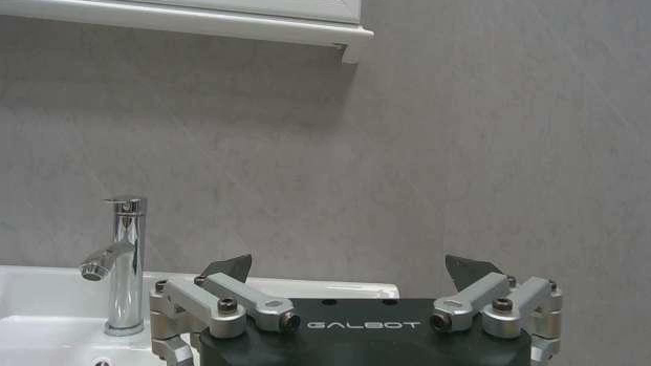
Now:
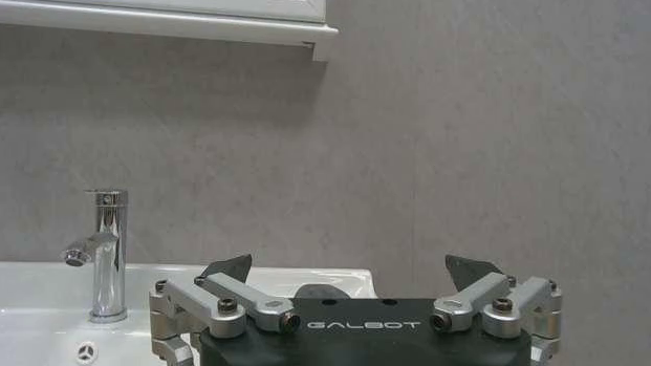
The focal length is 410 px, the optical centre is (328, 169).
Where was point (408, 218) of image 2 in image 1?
[437, 231]
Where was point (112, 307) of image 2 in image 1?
[129, 319]
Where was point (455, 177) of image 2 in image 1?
[488, 189]
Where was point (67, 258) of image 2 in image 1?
[85, 272]
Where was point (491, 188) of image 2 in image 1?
[525, 201]
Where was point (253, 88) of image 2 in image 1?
[278, 90]
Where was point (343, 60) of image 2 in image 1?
[374, 62]
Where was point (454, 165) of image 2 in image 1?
[487, 176]
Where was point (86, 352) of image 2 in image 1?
out of view
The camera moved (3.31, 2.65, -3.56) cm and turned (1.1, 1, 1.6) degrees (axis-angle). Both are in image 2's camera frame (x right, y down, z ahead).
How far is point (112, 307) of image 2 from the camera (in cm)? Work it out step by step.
Same point in image 1: (129, 319)
Lens distortion: small
Without the rotation = (129, 319) rotated by (-1.1, -1, -1.6) degrees = (123, 335)
Parallax in y = 335 - 307 = 28 px
Pixels from centre = 335 - 169 = 166 px
Depth = (focal length * move down - pixels from centre * move ahead) / parallax = (410 * 2.65 - 166 * (-3.56)) / 28 = (1086.5 - (-590.96)) / 28 = 1677.46 / 28 = 59.9 cm
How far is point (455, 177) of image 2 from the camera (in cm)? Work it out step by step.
Same point in image 1: (488, 189)
Lens distortion: small
Without the rotation = (488, 189) rotated by (-1.1, -1, -1.6) degrees = (481, 192)
Parallax in x = 481 - 455 = 26 px
Pixels from centre = 481 - 328 = 153 px
Depth = (focal length * move right - pixels from centre * move ahead) / parallax = (410 * 3.31 - 153 * (-3.56)) / 26 = (1357.1 - (-544.68)) / 26 = 1901.78 / 26 = 73.1 cm
